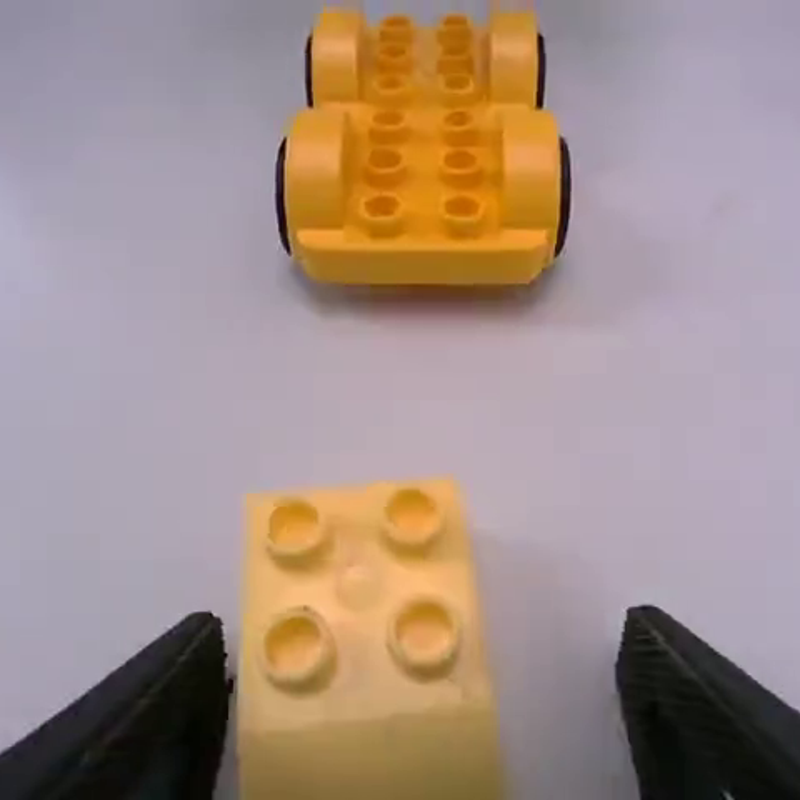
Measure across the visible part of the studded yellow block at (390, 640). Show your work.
Physical size ≈ 3.1 cm
Edge pixels: (242, 640), (482, 640)
Size in the image = 482 - 242 = 240 px
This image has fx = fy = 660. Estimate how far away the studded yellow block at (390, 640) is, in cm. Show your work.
Distance from the camera = focal length * physical size / size in the image = 660 * 3.1 / 240 = 8.5 cm
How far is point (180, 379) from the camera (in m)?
0.14
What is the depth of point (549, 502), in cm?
12.0
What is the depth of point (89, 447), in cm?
12.7
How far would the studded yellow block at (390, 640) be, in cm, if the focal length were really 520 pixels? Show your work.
Distance from the camera = focal length * physical size / size in the image = 520 * 3.1 / 240 = 6.7 cm
